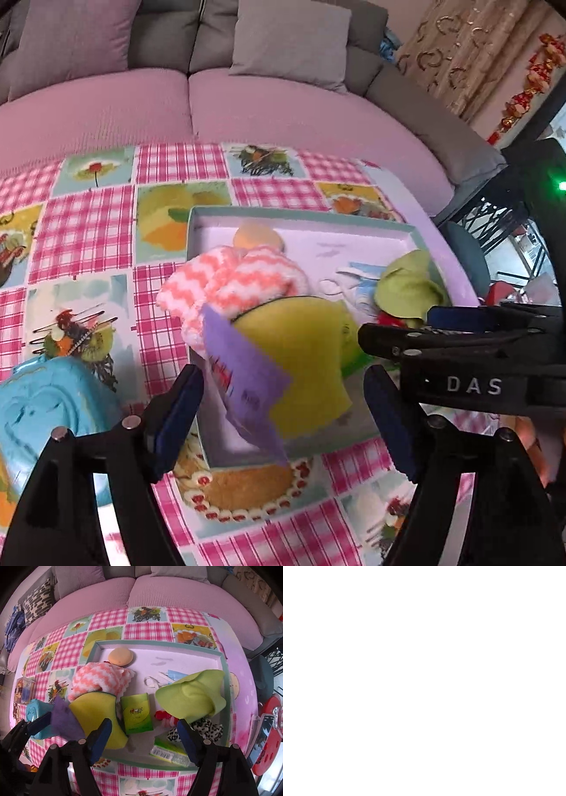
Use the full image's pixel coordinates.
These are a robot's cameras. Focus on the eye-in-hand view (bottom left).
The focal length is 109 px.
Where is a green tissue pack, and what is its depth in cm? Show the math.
Position in the image: (137, 713)
Endpoints: (133, 694), (139, 732)
Apparent size = √((139 − 133)² + (732 − 694)²) = 38 px
Real size ≈ 6.3 cm
Distance = focal length × real size / apparent size = 109 × 6.3 / 38 = 18.1 cm
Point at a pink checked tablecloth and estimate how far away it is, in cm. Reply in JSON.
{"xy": [148, 629], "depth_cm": 24.6}
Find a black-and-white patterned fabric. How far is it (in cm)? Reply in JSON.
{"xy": [205, 728], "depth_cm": 12.5}
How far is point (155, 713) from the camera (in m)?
0.186
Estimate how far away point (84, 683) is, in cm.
14.3
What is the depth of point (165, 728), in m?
0.183
